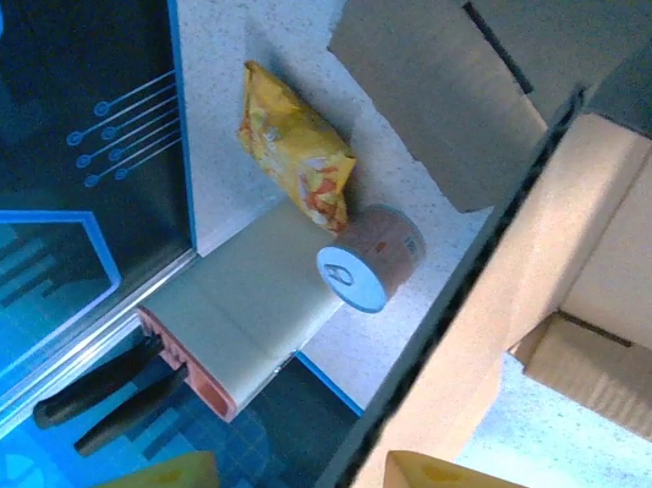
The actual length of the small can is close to 95 millimeters.
